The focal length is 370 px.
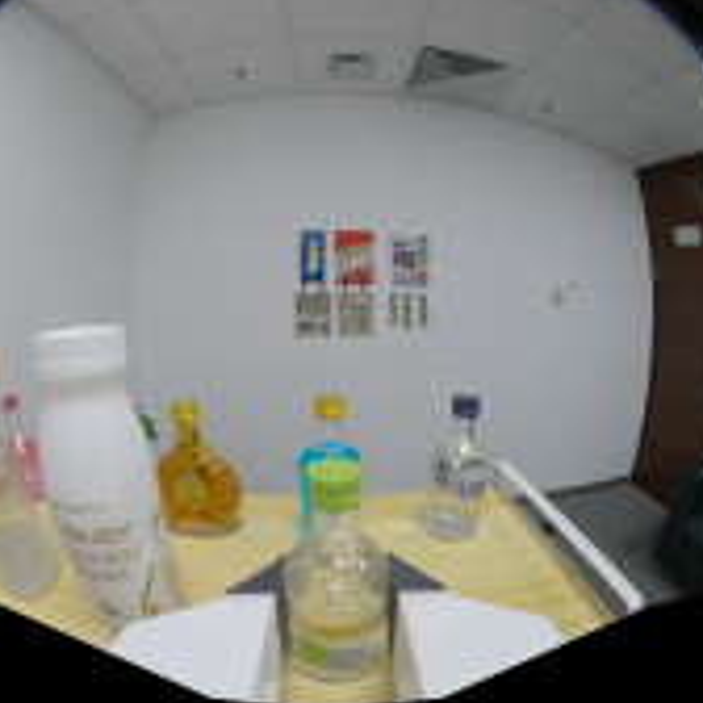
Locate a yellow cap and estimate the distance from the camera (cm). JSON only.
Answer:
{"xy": [328, 407], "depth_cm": 21.4}

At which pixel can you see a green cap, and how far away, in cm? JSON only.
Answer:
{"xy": [332, 487], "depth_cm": 11.2}

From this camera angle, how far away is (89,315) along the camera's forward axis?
1351 millimetres

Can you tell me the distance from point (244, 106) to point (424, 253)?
1.386 metres

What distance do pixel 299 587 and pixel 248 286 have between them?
1876mm

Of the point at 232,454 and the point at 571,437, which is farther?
the point at 571,437

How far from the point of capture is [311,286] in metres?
1.884

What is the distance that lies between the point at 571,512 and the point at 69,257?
10.246 feet

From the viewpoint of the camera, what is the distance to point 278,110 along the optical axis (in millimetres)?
1770

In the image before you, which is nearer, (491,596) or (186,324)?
(491,596)

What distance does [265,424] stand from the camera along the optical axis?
1.933 metres

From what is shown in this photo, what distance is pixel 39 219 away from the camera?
923mm

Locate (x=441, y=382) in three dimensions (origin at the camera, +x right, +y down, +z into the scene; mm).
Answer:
(500, 168, 1981)

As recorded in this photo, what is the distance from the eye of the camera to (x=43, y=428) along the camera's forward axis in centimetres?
9.5

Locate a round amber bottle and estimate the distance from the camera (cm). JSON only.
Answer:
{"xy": [194, 479], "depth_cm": 21.2}

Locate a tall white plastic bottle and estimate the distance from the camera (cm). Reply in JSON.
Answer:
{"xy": [98, 479], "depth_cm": 9.7}

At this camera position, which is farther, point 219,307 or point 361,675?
point 219,307

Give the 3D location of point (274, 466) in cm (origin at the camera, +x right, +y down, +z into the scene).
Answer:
(-43.4, 64.8, 196.1)

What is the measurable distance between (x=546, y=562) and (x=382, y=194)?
1952mm

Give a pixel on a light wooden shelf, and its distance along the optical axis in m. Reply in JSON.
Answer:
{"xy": [537, 541], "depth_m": 0.207}

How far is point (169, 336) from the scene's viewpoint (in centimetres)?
184.5

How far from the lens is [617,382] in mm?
2087
